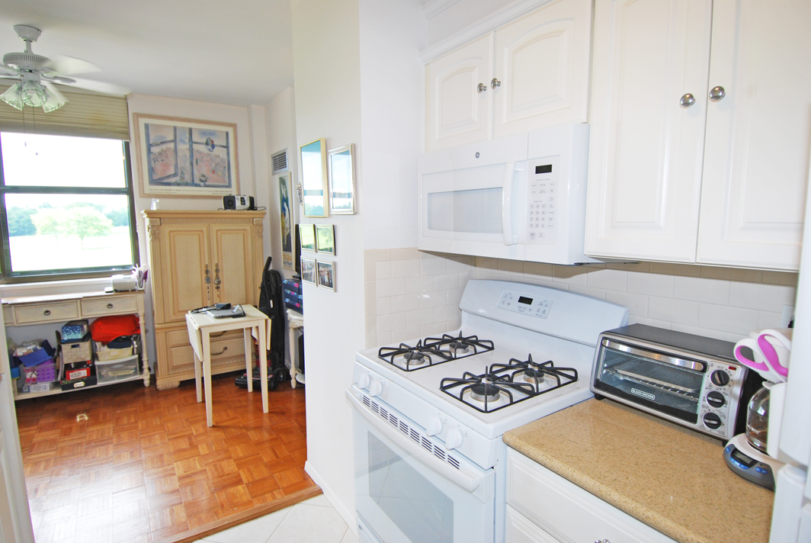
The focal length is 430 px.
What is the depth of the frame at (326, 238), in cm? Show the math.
Endpoints: (324, 224), (326, 254)
Physical size ~ 13.9 cm
Size in pixels = sqrt((326 - 324)**2 + (254 - 224)**2) = 30 px
Distance from the camera = focal length * physical size / size in pixels = 430 * 13.9 / 30 = 199.2 cm
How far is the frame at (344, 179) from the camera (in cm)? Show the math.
Endpoints: (341, 147), (343, 214)
Physical size ~ 28.7 cm
Size in pixels = sqrt((343 - 341)**2 + (214 - 147)**2) = 67 px
Distance from the camera = focal length * physical size / size in pixels = 430 * 28.7 / 67 = 184.2 cm
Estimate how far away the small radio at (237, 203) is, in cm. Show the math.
Endpoints: (223, 202), (255, 202)
Physical size ~ 30.2 cm
Size in pixels = 255 - 223 = 32 px
Distance from the camera = focal length * physical size / size in pixels = 430 * 30.2 / 32 = 405.8 cm
